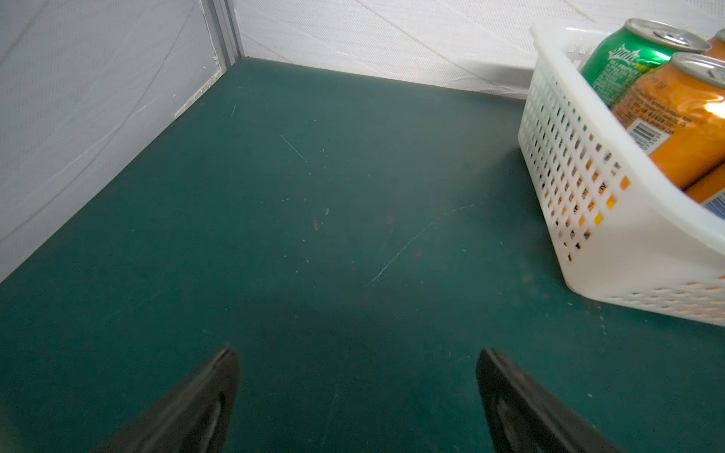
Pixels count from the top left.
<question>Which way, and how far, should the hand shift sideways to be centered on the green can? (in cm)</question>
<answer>right: 20.4 centimeters</answer>
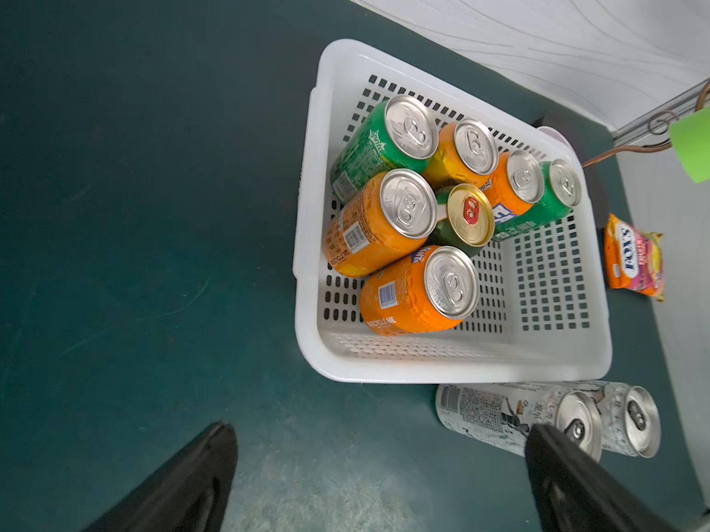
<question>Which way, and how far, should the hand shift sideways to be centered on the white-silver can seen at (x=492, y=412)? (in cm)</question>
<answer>right: 9.6 centimeters</answer>
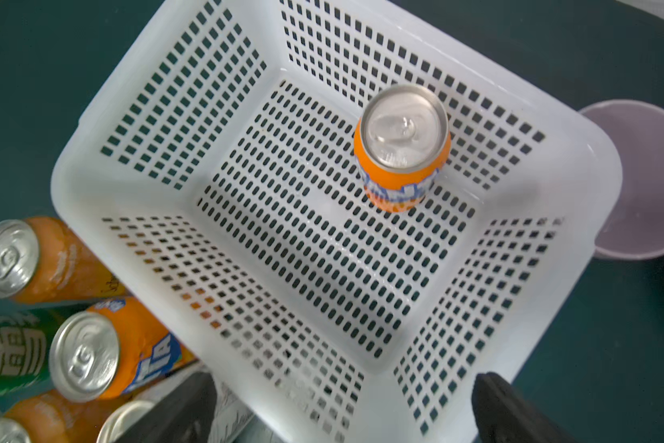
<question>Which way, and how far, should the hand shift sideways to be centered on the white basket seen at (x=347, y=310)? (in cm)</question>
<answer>right: 0.9 centimeters</answer>
